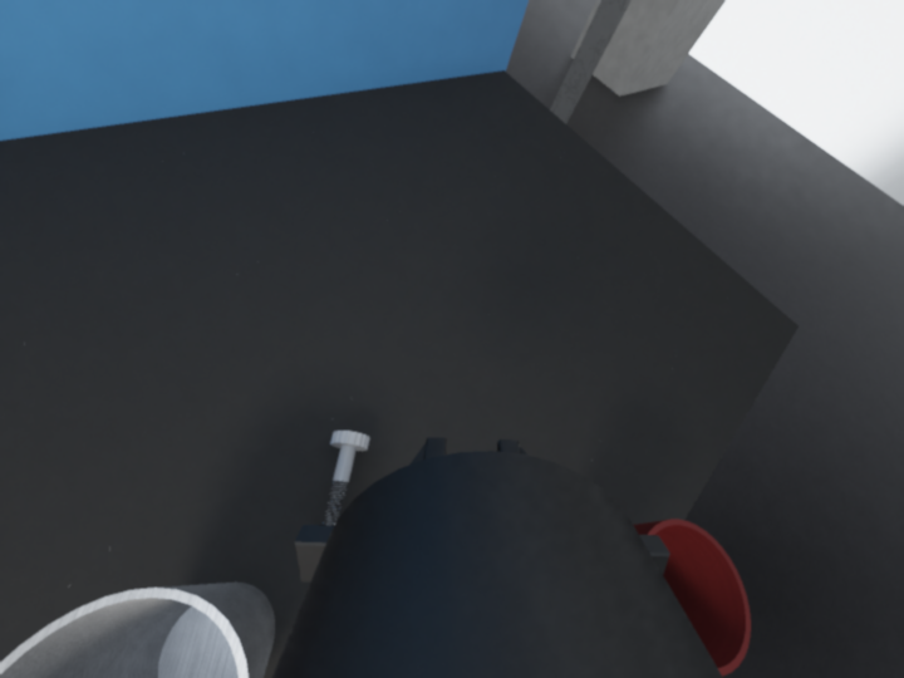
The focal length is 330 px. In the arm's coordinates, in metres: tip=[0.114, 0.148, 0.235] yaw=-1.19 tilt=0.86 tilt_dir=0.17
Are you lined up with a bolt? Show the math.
Bolt: pixel (343, 468)
Going straight down, the gripper lands at: (412, 484)
Error right in the picture ≈ -0.055 m
Error up in the picture ≈ 0.007 m
Picture right, in the arm's axes = (cos(yaw), sin(yaw)) = (cos(-1.19), sin(-1.19)) = (0.372, -0.928)
Picture up, in the arm's axes = (-sin(yaw), cos(yaw)) = (0.928, 0.372)
Move = error right × picture right + error up × picture up = -0.055 × (0.372, -0.928) + 0.007 × (0.928, 0.372) = (-0.014, 0.054) m
Goal = tip + move = (0.114, 0.148) + (-0.014, 0.054) = (0.100, 0.202) m
Distance to move = √((-0.014)² + 0.054²) = 0.056 m
Lined up (within 0.02 m)? 0.056 ≥ 0.02, so no
